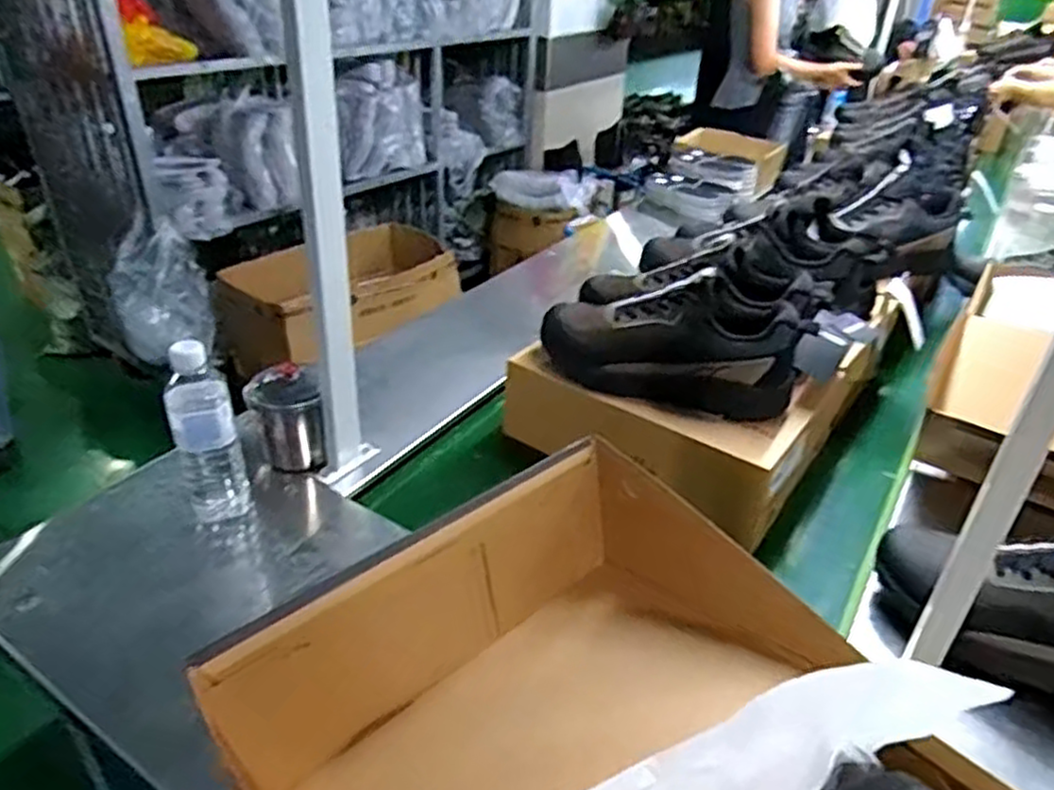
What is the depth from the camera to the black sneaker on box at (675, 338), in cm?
89.4
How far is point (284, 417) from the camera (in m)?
0.889
